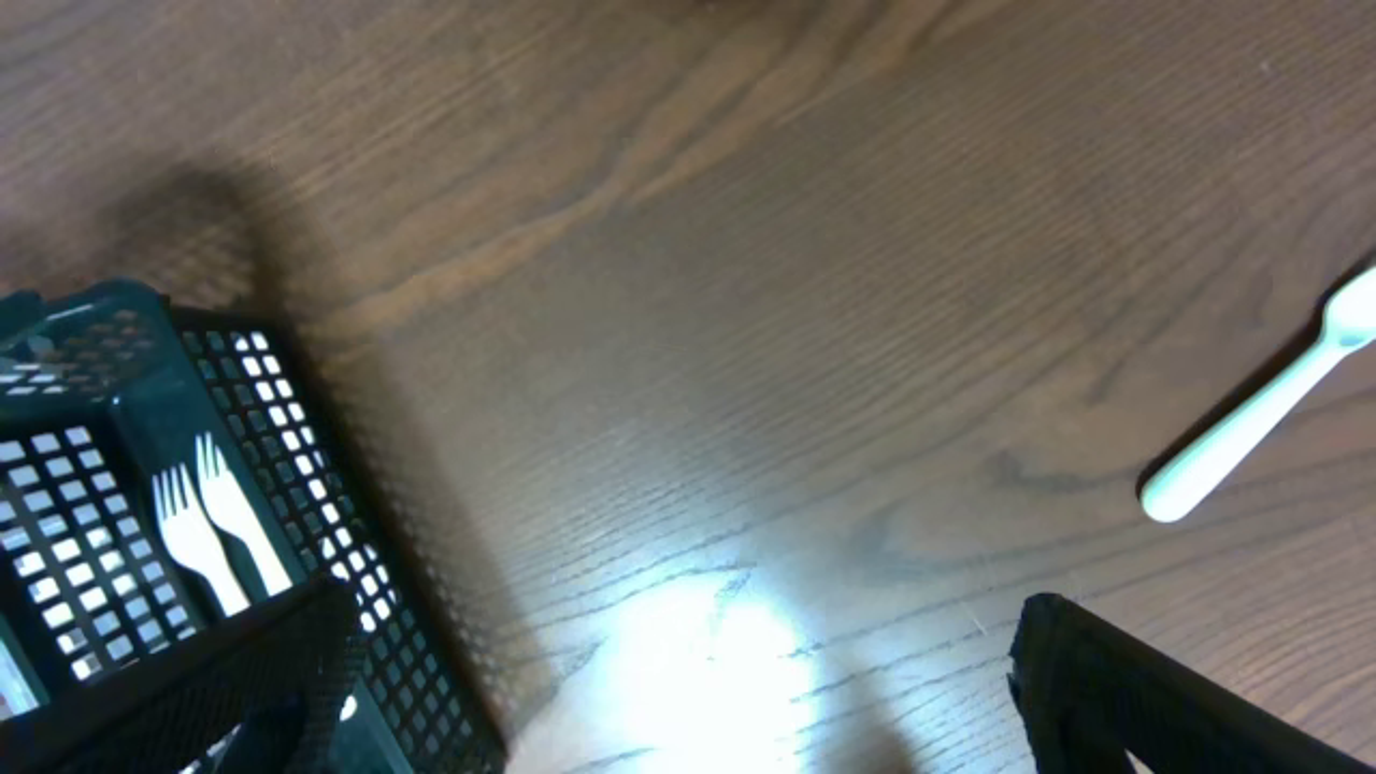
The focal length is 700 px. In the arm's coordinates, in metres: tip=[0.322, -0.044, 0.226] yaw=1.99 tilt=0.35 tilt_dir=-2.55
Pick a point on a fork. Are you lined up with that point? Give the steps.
Fork: at (188, 534)
Going straight down, the gripper lands at: (715, 418)
Error right in the image ≈ -0.261 m
Error up in the image ≈ -0.061 m
Image right, in the arm's axes = (cos(yaw), sin(yaw)) = (cos(1.99), sin(1.99)) = (-0.407, 0.913)
Image up, in the arm's axes = (-sin(yaw), cos(yaw)) = (-0.913, -0.407)
Move = error right · image right + error up · image up = -0.261 · (-0.407, 0.913) + (-0.061) · (-0.913, -0.407) = (0.162, -0.213) m
New position = tip + move = (0.322, -0.044) + (0.162, -0.213) = (0.484, -0.257) m
Length of the move = √(0.162² + (-0.213)²) = 0.268 m
Lined up (within 0.02 m)? 0.268 ≥ 0.02, so no
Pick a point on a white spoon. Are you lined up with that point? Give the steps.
White spoon: at (1200, 465)
Going straight down, the gripper lands at: (715, 418)
Error right in the image ≈ 0.220 m
Error up in the image ≈ -0.018 m
Image right, in the arm's axes = (cos(yaw), sin(yaw)) = (cos(1.99), sin(1.99)) = (-0.407, 0.913)
Image up, in the arm's axes = (-sin(yaw), cos(yaw)) = (-0.913, -0.407)
Move = error right · image right + error up · image up = 0.220 · (-0.407, 0.913) + (-0.018) · (-0.913, -0.407) = (-0.073, 0.208) m
New position = tip + move = (0.322, -0.044) + (-0.073, 0.208) = (0.249, 0.164) m
Length of the move = √((-0.073)² + 0.208²) = 0.220 m
Lined up (within 0.02 m)? 0.220 ≥ 0.02, so no
